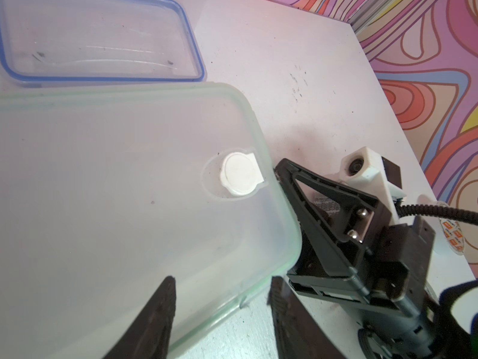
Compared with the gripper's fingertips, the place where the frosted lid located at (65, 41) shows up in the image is higher.
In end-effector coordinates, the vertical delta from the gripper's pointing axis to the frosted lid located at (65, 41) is 10.8 centimetres up.
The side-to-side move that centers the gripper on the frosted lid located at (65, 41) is 14.4 centimetres to the left.
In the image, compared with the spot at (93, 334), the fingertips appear higher.
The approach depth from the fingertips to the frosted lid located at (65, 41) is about 15.6 centimetres.
